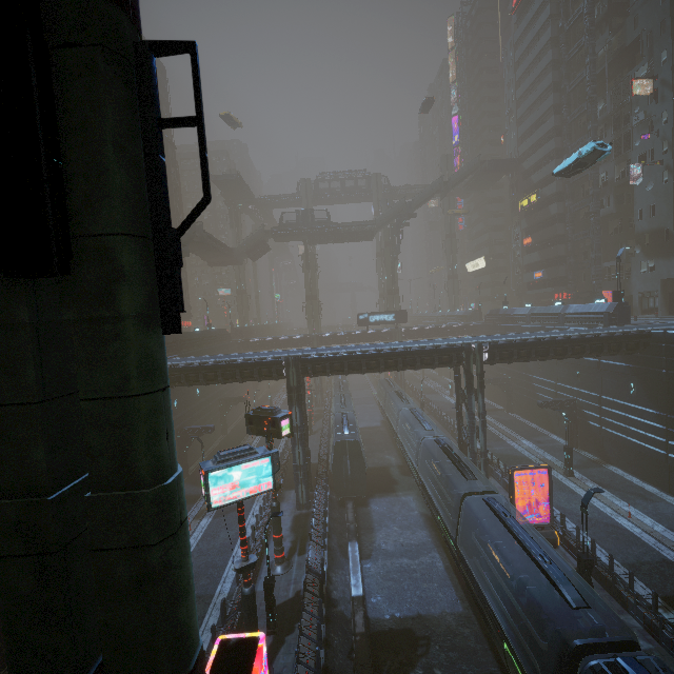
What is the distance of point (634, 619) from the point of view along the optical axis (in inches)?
598

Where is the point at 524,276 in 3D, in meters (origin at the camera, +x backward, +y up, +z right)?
(-57.16, 10.27, 31.88)

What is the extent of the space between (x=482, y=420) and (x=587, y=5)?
53265 millimetres

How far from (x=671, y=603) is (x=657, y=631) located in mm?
2874

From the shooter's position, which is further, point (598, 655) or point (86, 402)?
point (598, 655)

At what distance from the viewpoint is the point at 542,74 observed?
1948 inches

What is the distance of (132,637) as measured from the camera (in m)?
4.00

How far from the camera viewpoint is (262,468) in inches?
520

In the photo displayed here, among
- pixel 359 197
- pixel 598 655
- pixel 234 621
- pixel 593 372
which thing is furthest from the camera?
pixel 359 197

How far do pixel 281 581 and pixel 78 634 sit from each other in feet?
58.5

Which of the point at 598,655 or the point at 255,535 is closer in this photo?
the point at 598,655

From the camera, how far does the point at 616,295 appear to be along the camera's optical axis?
3083cm

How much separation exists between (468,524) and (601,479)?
1756 centimetres

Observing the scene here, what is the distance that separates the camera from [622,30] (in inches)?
1544

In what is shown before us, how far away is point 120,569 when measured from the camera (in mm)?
3957

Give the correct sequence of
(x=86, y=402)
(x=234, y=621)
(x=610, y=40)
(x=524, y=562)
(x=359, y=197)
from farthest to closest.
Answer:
(x=359, y=197)
(x=610, y=40)
(x=234, y=621)
(x=524, y=562)
(x=86, y=402)

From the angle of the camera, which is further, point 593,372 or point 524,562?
point 593,372

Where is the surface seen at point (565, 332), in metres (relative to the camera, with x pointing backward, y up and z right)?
(-26.28, 0.37, 17.78)

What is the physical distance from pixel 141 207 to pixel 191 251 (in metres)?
52.7

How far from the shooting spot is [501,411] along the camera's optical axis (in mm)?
46625

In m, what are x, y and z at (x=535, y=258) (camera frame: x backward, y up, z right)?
(-53.84, 12.54, 31.72)

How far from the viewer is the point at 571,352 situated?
975 inches

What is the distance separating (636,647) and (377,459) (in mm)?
27577
